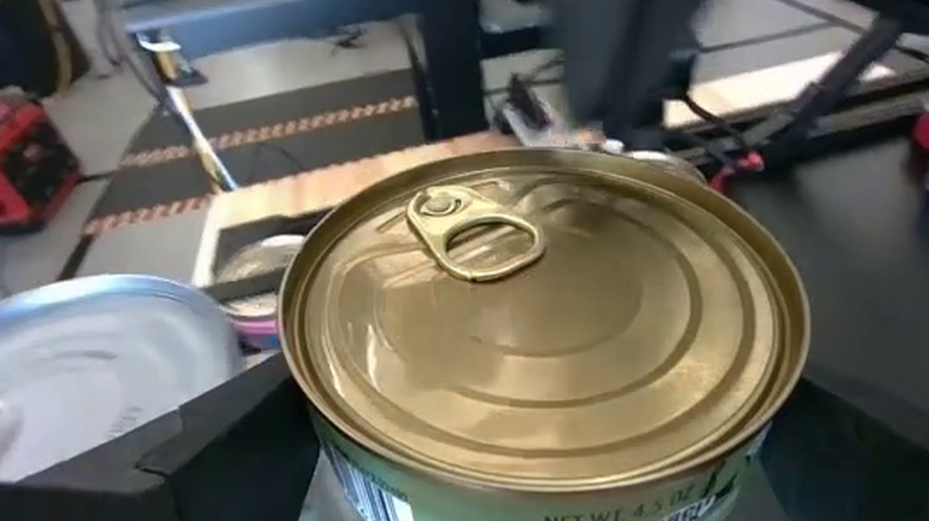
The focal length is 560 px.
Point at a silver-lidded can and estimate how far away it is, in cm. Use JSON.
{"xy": [92, 352], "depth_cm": 12.2}
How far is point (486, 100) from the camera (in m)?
0.799
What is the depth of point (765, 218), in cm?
45.3
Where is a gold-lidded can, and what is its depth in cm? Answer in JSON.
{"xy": [544, 306], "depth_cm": 9.4}
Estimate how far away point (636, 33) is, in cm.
10.3
